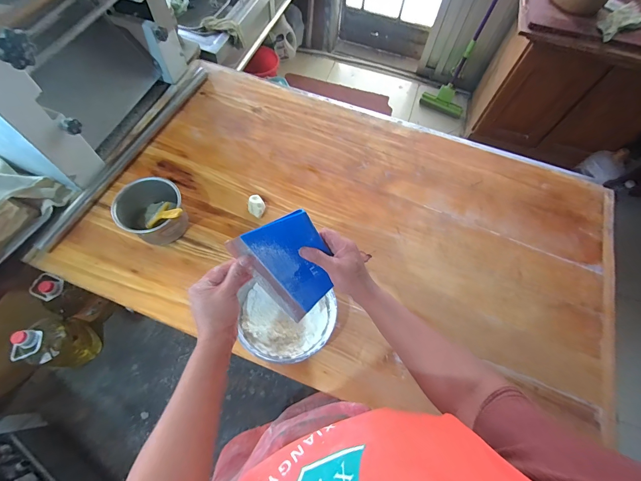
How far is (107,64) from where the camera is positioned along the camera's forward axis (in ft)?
2.750

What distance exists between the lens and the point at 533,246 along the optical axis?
79.3cm

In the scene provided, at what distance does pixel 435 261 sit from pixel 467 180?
0.934ft

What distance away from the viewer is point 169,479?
317mm

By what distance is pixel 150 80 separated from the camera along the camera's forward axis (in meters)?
0.918

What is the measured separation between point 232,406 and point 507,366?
3.702 ft

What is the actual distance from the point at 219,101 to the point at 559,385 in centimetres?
113.0

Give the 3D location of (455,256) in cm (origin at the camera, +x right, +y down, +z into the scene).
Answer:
(32.9, 3.9, 75.9)

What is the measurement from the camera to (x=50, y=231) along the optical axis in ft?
2.400

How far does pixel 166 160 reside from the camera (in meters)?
0.841

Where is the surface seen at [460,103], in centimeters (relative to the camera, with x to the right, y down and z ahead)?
(99.9, -97.7, 222.9)

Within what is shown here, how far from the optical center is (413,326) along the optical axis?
44.6 cm

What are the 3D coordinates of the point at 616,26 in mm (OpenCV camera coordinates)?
(1248, -900, 1318)

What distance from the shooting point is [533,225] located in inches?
31.73

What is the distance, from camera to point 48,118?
63.8cm

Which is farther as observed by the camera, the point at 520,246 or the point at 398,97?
the point at 398,97

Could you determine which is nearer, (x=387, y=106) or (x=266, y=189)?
(x=266, y=189)

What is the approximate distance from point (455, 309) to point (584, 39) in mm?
1362

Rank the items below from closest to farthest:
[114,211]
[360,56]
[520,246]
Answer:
[114,211] < [520,246] < [360,56]

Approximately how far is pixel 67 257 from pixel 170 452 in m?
0.594

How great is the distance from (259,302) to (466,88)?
2.215 m

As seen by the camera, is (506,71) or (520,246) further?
(506,71)

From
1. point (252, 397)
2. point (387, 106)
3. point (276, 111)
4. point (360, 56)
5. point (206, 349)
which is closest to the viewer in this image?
point (206, 349)
